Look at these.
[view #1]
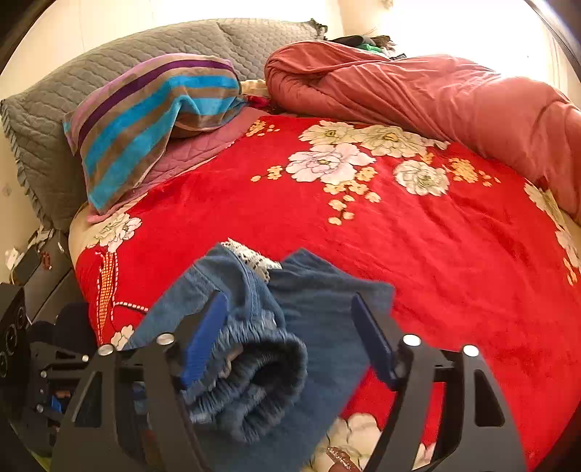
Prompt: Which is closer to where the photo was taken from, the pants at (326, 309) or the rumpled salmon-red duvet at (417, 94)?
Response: the pants

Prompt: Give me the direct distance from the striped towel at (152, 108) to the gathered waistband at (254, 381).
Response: about 24.1in

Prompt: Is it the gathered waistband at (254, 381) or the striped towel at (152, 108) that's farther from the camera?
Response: the striped towel

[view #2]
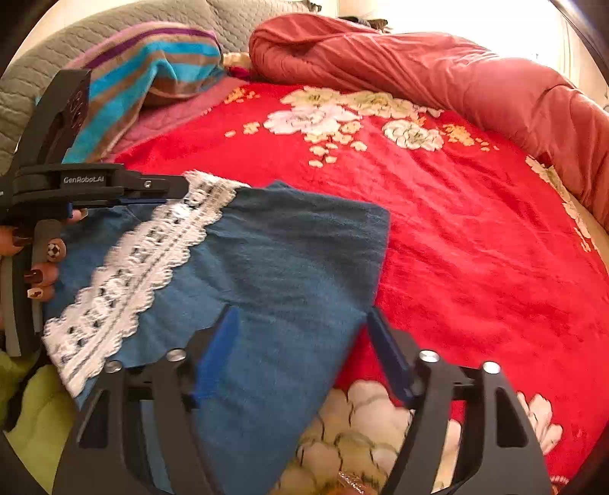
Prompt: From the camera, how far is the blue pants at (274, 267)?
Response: about 5.5in

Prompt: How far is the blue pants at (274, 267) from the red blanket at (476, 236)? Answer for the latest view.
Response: about 7.2in

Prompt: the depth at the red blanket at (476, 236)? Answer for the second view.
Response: about 6.8in

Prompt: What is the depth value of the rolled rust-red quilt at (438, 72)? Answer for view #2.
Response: about 13.6in

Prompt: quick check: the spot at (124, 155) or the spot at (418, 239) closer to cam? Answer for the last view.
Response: the spot at (418, 239)

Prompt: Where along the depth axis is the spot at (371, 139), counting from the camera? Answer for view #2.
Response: about 11.4in

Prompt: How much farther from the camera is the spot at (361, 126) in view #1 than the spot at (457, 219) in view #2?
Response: 12.4in

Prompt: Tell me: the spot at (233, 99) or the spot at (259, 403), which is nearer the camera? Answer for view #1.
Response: the spot at (259, 403)

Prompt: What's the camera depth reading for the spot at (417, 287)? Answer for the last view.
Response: about 5.5in

